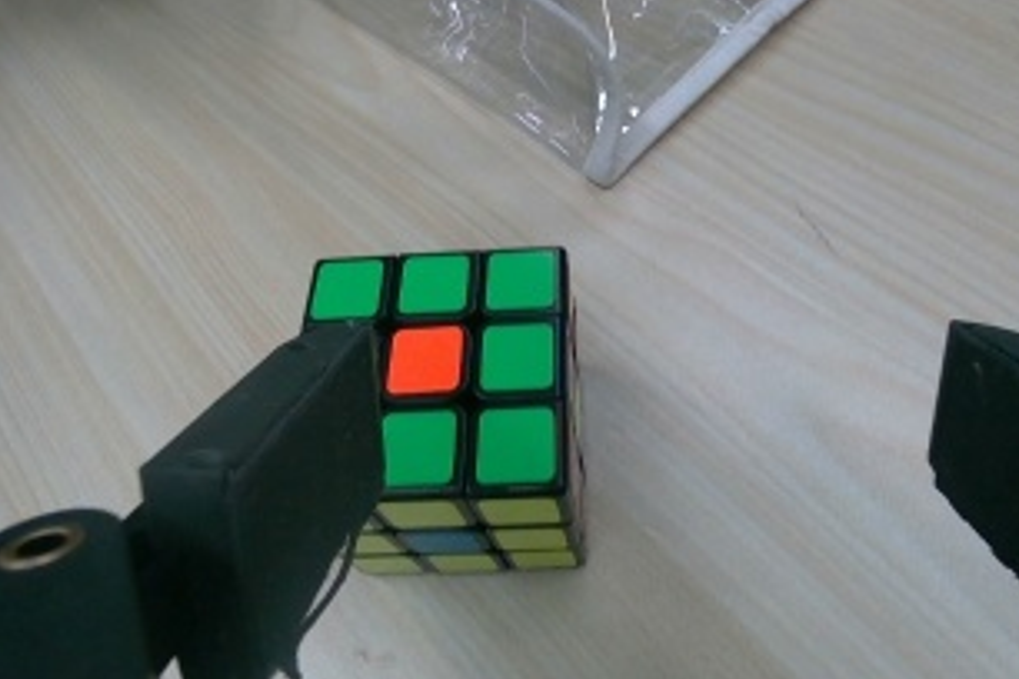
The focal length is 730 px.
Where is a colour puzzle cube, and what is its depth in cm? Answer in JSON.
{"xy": [471, 317], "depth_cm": 15.1}
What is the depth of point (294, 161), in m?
0.259
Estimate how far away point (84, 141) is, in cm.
27.1
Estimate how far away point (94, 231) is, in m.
0.246
